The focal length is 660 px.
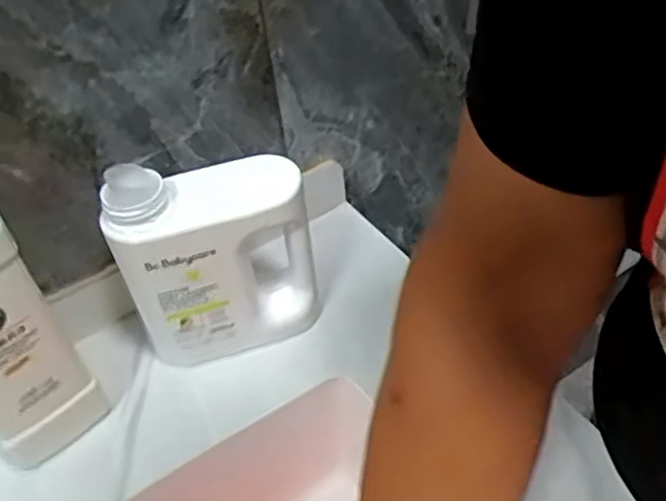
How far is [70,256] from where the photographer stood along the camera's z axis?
1.768ft

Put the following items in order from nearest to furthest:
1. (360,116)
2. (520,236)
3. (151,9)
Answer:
(520,236), (151,9), (360,116)

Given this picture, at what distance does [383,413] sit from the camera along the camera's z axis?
12.60 inches

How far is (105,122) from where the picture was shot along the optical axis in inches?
19.15

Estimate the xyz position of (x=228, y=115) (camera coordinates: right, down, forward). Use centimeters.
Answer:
(-8.7, -11.2, 54.9)

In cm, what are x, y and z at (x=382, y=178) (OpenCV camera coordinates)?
(5.4, -7.9, 72.8)

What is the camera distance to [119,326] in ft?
1.933

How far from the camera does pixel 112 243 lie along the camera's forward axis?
45.3 cm

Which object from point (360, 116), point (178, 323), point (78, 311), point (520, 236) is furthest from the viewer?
point (360, 116)

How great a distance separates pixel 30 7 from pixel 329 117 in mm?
283

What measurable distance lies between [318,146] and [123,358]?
0.871 ft

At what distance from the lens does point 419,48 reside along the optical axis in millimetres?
646

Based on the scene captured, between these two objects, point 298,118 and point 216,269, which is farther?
point 298,118

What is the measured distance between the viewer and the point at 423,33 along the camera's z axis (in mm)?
639

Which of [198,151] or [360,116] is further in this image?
[360,116]

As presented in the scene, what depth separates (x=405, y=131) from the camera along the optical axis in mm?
707

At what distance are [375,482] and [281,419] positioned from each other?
8.86 inches

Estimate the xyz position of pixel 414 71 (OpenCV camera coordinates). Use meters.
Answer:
(0.081, -0.178, 0.657)

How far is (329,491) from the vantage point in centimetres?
59.0

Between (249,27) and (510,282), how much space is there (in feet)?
1.072

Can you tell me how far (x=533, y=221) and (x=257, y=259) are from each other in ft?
1.272

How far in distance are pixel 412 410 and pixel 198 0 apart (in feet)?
1.096
